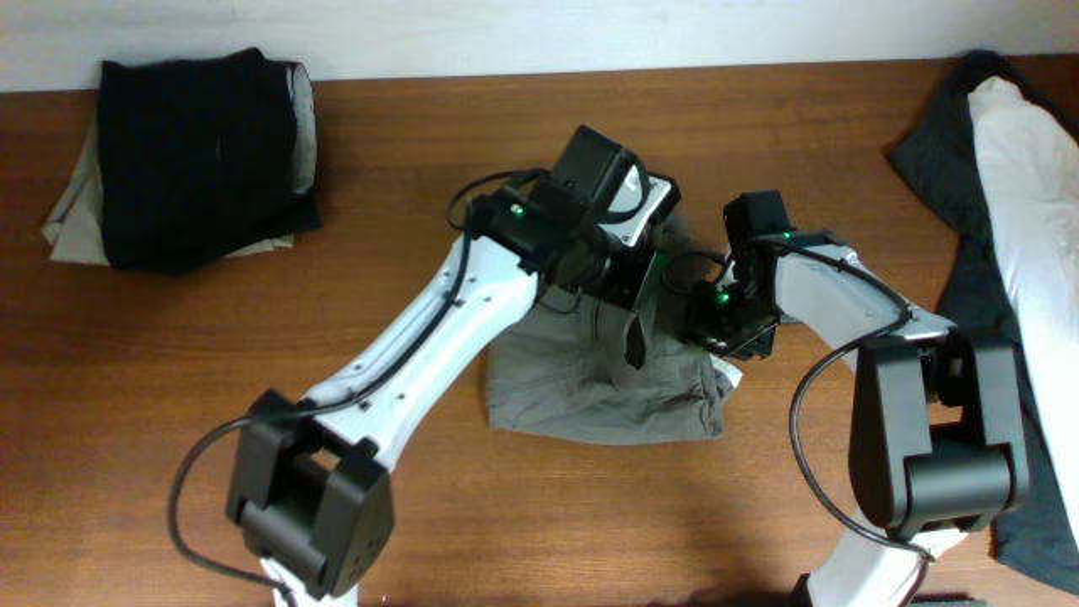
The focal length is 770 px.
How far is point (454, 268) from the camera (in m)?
0.53
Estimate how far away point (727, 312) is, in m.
0.82
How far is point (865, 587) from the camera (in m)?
0.59
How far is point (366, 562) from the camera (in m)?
0.50
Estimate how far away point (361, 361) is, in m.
0.48
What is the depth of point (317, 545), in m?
0.46
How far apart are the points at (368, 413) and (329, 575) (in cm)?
10.1
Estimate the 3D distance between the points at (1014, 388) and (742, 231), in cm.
33.8
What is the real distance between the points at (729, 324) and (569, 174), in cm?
31.3
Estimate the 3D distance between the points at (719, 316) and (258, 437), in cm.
53.3
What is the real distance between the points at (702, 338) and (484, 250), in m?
0.39
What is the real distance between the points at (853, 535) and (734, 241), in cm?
31.9
